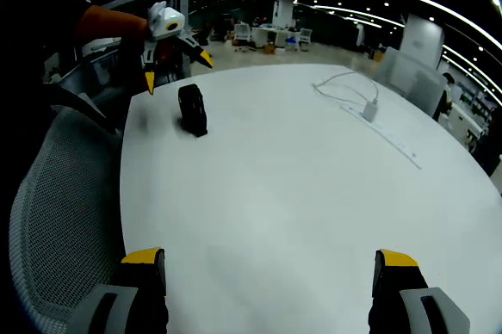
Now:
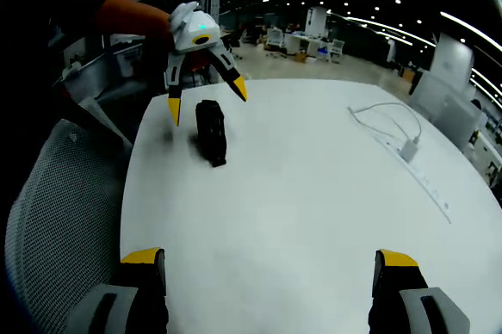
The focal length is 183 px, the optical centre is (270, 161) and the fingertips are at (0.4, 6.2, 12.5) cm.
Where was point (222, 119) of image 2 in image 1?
[201, 97]
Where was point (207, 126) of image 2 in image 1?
[189, 103]
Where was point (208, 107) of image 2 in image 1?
[189, 89]
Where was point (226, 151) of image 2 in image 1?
[206, 123]
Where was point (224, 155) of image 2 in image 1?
[205, 127]
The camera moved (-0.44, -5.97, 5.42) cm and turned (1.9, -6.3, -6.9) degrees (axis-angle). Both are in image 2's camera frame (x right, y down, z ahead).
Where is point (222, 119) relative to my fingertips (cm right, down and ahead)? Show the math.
In image 1: (201, 97)
Lens distortion: too large to triangulate
Depth by eye ≈ 29.4 cm
Right of the camera ≈ -8.1 cm
Down from the camera ≈ -7.1 cm
From the fingertips = (right, down, depth) − fingertips = (-8.1, -7.1, 29.4) − (0.4, 6.2, 12.5) = (-8.5, -13.3, 16.9) cm
Between the fingers? no
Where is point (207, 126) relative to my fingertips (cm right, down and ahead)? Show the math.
In image 1: (189, 103)
Lens distortion: too large to triangulate
Depth by eye ≈ 28.0 cm
Right of the camera ≈ -10.3 cm
Down from the camera ≈ -5.6 cm
From the fingertips = (right, down, depth) − fingertips = (-10.3, -5.6, 28.0) − (0.4, 6.2, 12.5) = (-10.7, -11.8, 15.5) cm
Between the fingers? no
